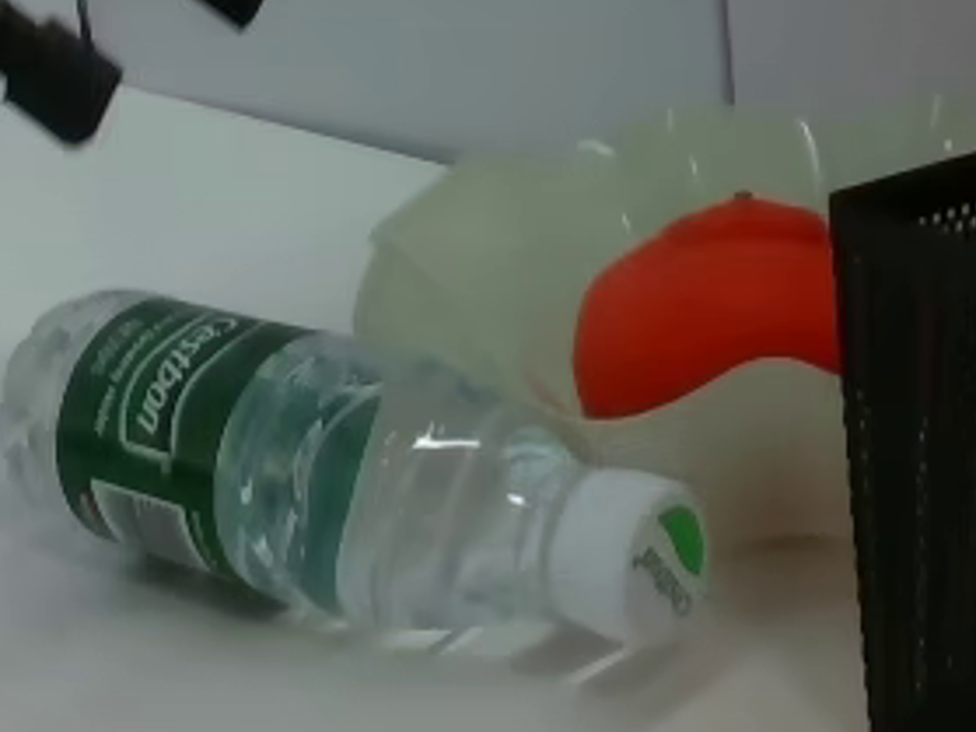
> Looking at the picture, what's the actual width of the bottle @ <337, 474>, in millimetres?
56 mm
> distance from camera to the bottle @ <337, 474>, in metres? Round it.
0.44 m
